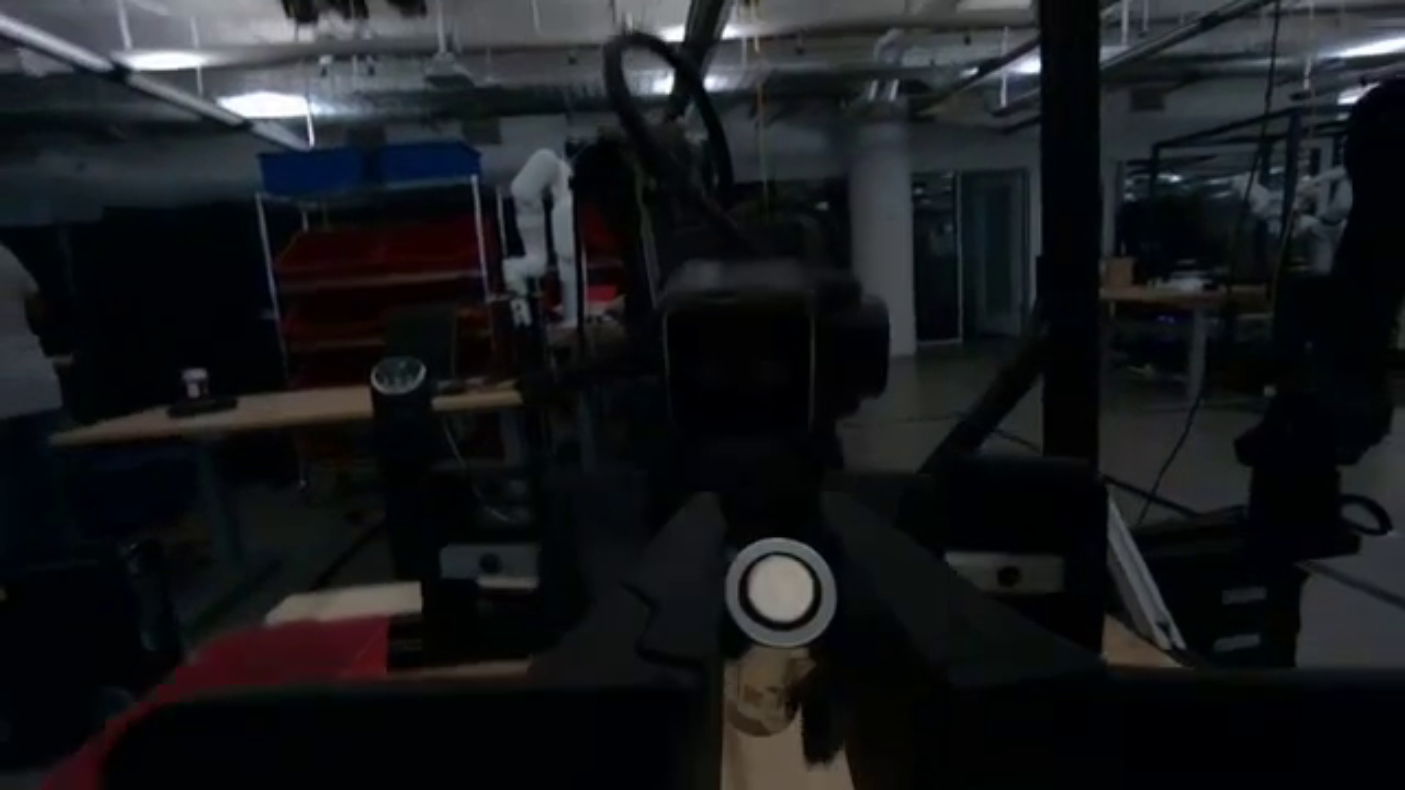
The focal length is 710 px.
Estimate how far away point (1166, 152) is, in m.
4.651
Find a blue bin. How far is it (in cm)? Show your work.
Position in the image: (323, 172)
Opposite edges: (263, 175), (368, 168)
Size in the image = √((368 - 263)² + (175 - 168)²) = 105 px
True size ≈ 52.3 cm
Depth = focal length × true size / size in the image = 710 × 52.3 / 105 = 353.6 cm
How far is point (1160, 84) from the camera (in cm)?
460.5
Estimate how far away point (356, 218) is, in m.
3.584
